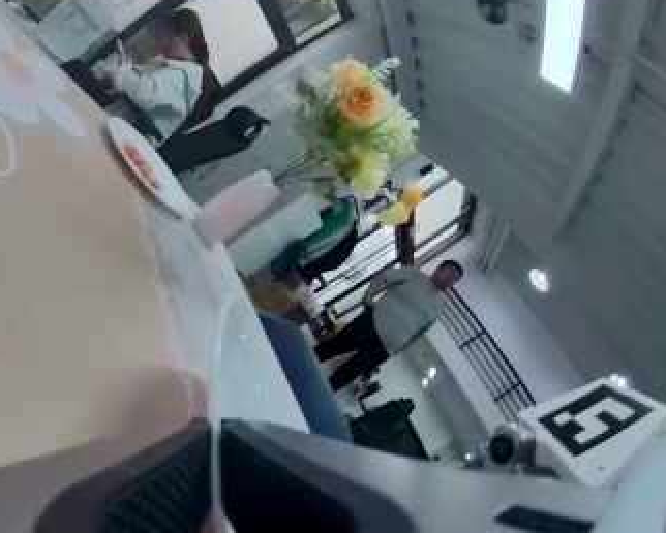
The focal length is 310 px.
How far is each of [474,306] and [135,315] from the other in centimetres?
525.8

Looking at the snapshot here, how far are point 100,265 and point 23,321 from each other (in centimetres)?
7.5

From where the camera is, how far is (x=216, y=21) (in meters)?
1.959

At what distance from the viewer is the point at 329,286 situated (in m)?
4.376

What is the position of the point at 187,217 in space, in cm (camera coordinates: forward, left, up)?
(39.0, 19.5, 6.8)

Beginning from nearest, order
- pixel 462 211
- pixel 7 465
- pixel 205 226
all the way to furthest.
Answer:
pixel 7 465, pixel 205 226, pixel 462 211

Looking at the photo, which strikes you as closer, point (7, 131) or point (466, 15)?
point (7, 131)

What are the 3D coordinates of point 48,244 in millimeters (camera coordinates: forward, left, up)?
(110, 136, 11)

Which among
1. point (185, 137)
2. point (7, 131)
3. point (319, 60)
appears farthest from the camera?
point (319, 60)

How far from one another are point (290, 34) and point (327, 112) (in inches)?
110.62

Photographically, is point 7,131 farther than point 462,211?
No

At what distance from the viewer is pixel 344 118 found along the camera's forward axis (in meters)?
0.318

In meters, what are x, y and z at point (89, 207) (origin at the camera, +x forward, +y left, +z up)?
(0.165, 0.160, 0.042)

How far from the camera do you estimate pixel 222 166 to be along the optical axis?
2191 millimetres

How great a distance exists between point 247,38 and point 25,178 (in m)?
2.829

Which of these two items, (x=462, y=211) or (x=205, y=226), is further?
(x=462, y=211)

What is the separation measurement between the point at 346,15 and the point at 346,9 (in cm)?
5.7

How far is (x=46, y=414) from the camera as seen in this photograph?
69mm

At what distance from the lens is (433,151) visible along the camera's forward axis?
357.7 cm

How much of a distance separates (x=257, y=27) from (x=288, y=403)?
2.861 m

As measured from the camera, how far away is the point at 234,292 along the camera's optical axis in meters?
0.410

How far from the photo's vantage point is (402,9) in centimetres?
245.7

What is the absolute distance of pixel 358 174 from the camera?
366 millimetres
